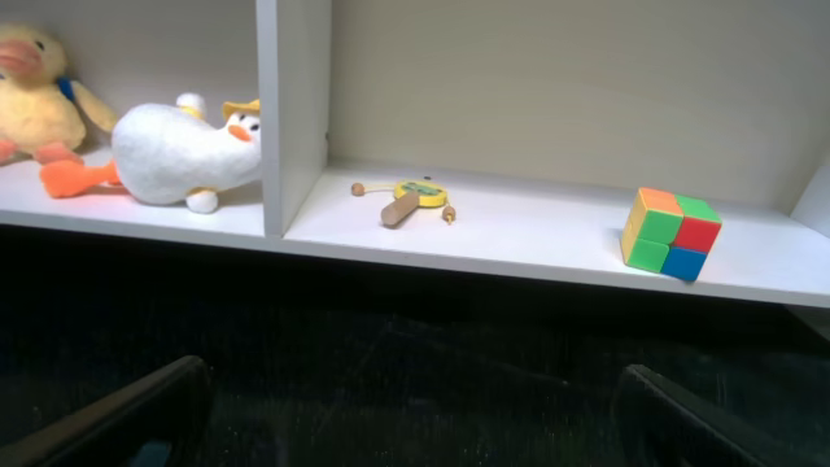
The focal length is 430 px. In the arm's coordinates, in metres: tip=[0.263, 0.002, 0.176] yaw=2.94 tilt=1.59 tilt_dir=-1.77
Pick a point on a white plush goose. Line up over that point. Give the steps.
White plush goose: pixel (183, 156)
Where the gripper would land: below the picture
Error right in the picture ≈ -0.178 m
Error up in the picture ≈ 0.239 m
Picture right, in the arm's axes = (cos(yaw), sin(yaw)) = (cos(2.94), sin(2.94)) = (-0.980, 0.200)
Picture up, in the arm's axes = (-sin(yaw), cos(yaw)) = (-0.200, -0.980)
Move = error right · picture right + error up · picture up = -0.178 · (-0.980, 0.200) + 0.239 · (-0.200, -0.980) = (0.127, -0.270) m
New position = tip + move = (0.263, 0.002) + (0.127, -0.270) = (0.390, -0.268) m
Length of the move = √(0.127² + (-0.270)²) = 0.298 m
Lined up already (within 0.02 m)? 0.298 ≥ 0.02, so no
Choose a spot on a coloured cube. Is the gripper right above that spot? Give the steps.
Coloured cube: pixel (671, 234)
Where the gripper would land: below the picture
Error right in the picture ≈ 0.196 m
Error up in the picture ≈ 0.213 m
Picture right, in the arm's axes = (cos(yaw), sin(yaw)) = (cos(2.94), sin(2.94)) = (-0.980, 0.200)
Picture up, in the arm's axes = (-sin(yaw), cos(yaw)) = (-0.200, -0.980)
Move = error right · picture right + error up · picture up = 0.196 · (-0.980, 0.200) + 0.213 · (-0.200, -0.980) = (-0.235, -0.170) m
New position = tip + move = (0.263, 0.002) + (-0.235, -0.170) = (0.028, -0.168) m
Length of the move = √((-0.235)² + (-0.170)²) = 0.290 m
Lined up (within 0.02 m)? 0.290 ≥ 0.02, so no
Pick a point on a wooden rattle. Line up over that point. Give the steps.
Wooden rattle: pixel (405, 200)
Where the gripper would land: below the picture
Error right in the picture ≈ -0.005 m
Error up in the picture ≈ 0.270 m
Picture right, in the arm's axes = (cos(yaw), sin(yaw)) = (cos(2.94), sin(2.94)) = (-0.980, 0.200)
Picture up, in the arm's axes = (-sin(yaw), cos(yaw)) = (-0.200, -0.980)
Move = error right · picture right + error up · picture up = -0.005 · (-0.980, 0.200) + 0.270 · (-0.200, -0.980) = (-0.049, -0.266) m
New position = tip + move = (0.263, 0.002) + (-0.049, -0.266) = (0.214, -0.264) m
Length of the move = √((-0.049)² + (-0.266)²) = 0.270 m
Lined up already (within 0.02 m)? 0.270 ≥ 0.02, so no
